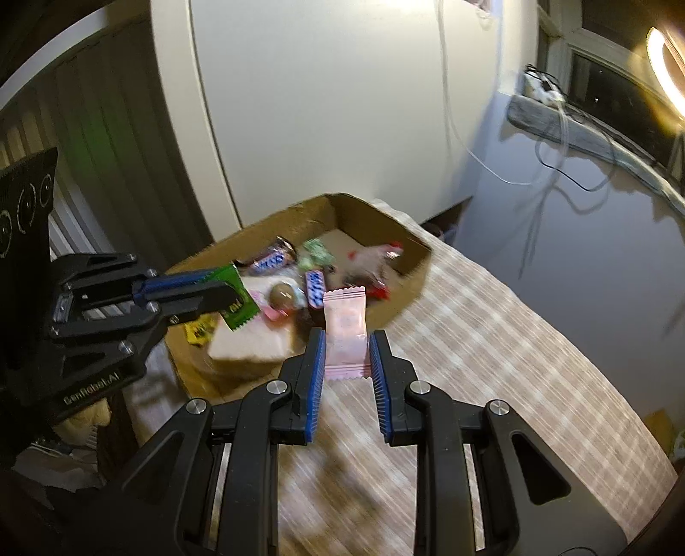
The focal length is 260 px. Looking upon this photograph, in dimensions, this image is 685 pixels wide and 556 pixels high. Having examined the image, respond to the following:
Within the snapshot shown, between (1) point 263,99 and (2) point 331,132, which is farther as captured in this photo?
(2) point 331,132

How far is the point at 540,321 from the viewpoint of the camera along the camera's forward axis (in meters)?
0.250

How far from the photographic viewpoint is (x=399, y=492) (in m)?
0.151

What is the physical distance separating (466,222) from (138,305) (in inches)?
32.71

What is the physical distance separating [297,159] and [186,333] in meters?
0.249

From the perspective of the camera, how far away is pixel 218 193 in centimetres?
26.9

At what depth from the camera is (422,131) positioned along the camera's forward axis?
16.39 inches

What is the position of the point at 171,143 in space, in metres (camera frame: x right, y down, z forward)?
(-0.248, -0.182, 0.286)

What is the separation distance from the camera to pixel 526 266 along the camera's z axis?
24.15 inches

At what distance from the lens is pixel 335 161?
0.355 m

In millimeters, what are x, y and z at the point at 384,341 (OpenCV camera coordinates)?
(17, 30, 108)

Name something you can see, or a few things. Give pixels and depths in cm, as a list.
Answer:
- pink candy wrapper [346,327]: 13.0 cm
- checked tablecloth [492,342]: 24.0 cm
- cardboard box [381,218]: 29.9 cm

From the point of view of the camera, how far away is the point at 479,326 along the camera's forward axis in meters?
0.255

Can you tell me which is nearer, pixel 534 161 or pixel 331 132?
pixel 331 132

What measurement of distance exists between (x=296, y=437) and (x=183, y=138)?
27.3 centimetres

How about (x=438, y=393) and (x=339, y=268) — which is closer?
(x=438, y=393)

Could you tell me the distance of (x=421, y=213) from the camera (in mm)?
572

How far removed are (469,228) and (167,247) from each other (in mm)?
801
